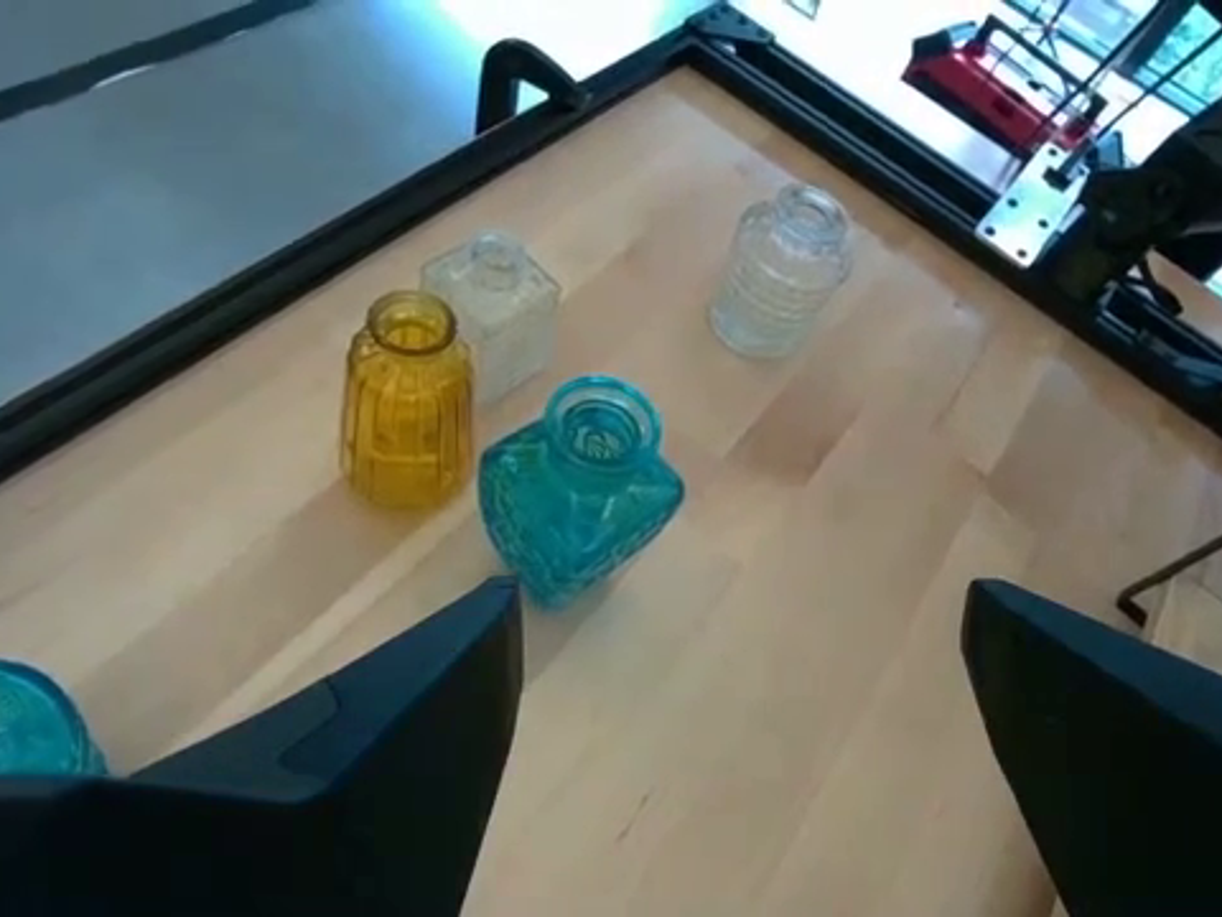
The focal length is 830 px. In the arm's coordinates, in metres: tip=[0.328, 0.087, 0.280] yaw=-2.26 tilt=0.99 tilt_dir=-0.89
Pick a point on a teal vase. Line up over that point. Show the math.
Teal vase: pixel (579, 492)
Going straight down, the gripper lands at: (488, 900)
Error right in the picture ≈ 0.008 m
Error up in the picture ≈ 0.136 m
Picture right, in the arm's axes = (cos(yaw), sin(yaw)) = (cos(-2.26), sin(-2.26)) = (-0.636, -0.772)
Picture up, in the arm's axes = (-sin(yaw), cos(yaw)) = (0.772, -0.636)
Move = error right · picture right + error up · picture up = 0.008 · (-0.636, -0.772) + 0.136 · (0.772, -0.636) = (0.100, -0.093) m
Target = tip + move = (0.328, 0.087) + (0.100, -0.093) = (0.428, -0.006) m
Length of the move = √(0.100² + (-0.093)²) = 0.137 m
Lined up before the move (within 0.02 m)? 0.137 ≥ 0.02, so no
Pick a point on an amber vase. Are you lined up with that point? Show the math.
Amber vase: pixel (408, 403)
Going straight down, the gripper lands at: (488, 900)
Error right in the picture ≈ -0.066 m
Error up in the picture ≈ 0.180 m
Picture right, in the arm's axes = (cos(yaw), sin(yaw)) = (cos(-2.26), sin(-2.26)) = (-0.636, -0.772)
Picture up, in the arm's axes = (-sin(yaw), cos(yaw)) = (0.772, -0.636)
Move = error right · picture right + error up · picture up = -0.066 · (-0.636, -0.772) + 0.180 · (0.772, -0.636) = (0.181, -0.064) m
Target = tip + move = (0.328, 0.087) + (0.181, -0.064) = (0.509, 0.023) m
Length of the move = √(0.181² + (-0.064)²) = 0.192 m
Lined up (within 0.02 m)? 0.192 ≥ 0.02, so no
